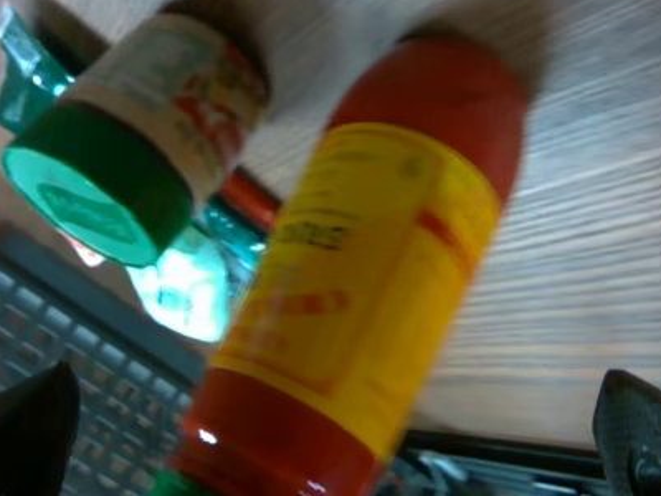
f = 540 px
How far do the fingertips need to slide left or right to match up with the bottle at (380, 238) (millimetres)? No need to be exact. 10 mm right
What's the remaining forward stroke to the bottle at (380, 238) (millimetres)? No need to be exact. 42 mm
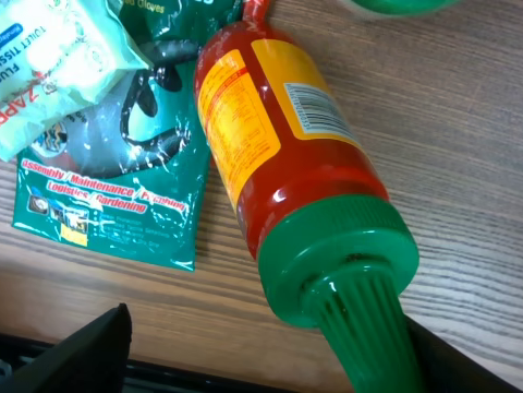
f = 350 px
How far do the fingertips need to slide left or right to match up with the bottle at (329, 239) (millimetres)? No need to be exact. 18 mm right
